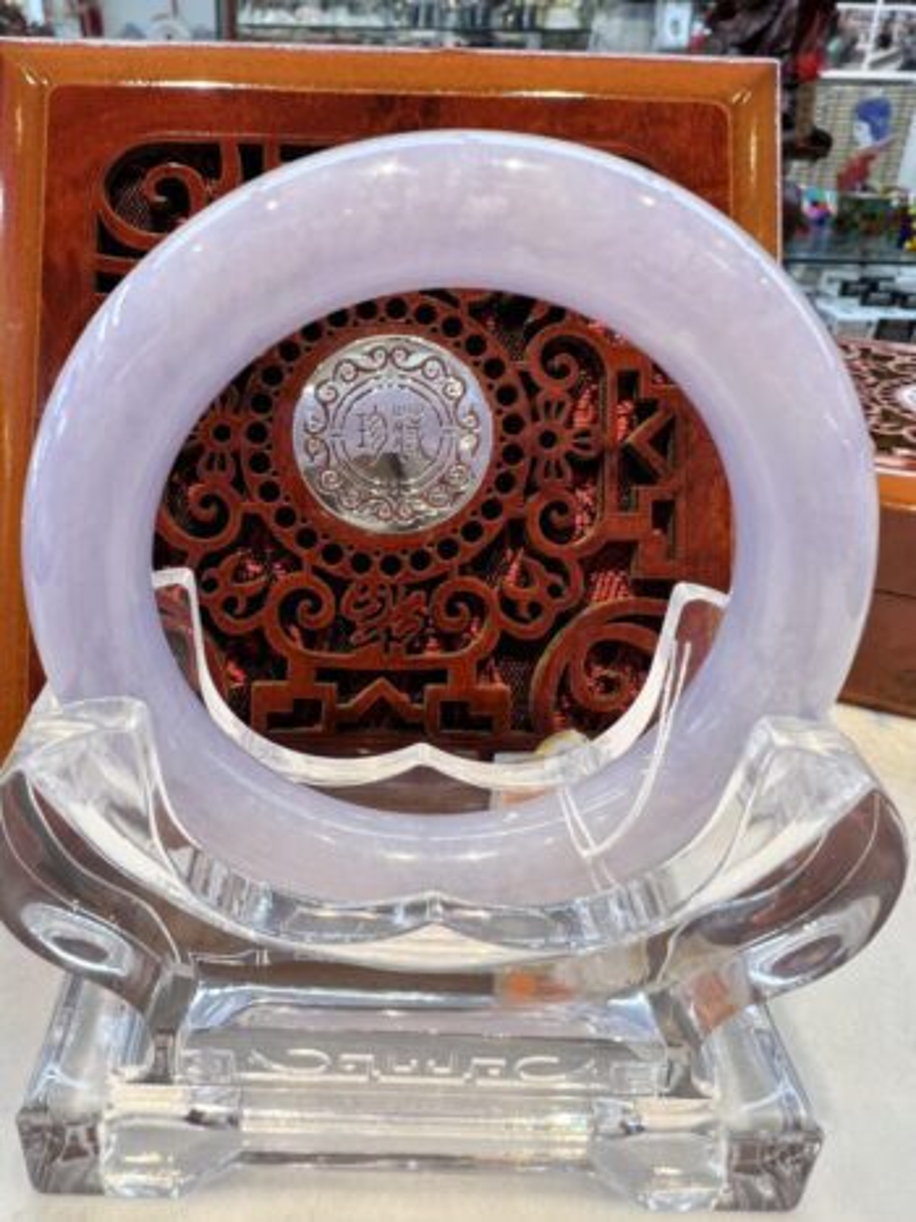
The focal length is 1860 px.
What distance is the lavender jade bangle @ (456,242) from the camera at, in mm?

Around 163 millimetres.

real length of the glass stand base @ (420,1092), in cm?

I'd say 7.0 centimetres.

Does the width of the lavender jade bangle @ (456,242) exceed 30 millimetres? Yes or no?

yes

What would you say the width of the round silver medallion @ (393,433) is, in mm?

Approximately 23 millimetres.

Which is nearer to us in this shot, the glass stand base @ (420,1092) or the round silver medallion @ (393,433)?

Closer: the glass stand base

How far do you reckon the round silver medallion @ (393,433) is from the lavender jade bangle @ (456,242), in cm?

It comes to 4.9 centimetres.

